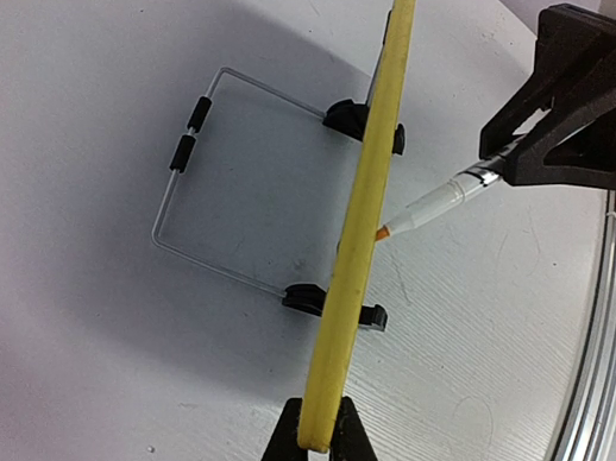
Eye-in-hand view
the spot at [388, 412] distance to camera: 28 centimetres
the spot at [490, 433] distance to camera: 30 centimetres
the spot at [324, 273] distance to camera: 29 centimetres
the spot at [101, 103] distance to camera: 27 centimetres
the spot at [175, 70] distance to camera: 30 centimetres
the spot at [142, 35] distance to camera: 30 centimetres
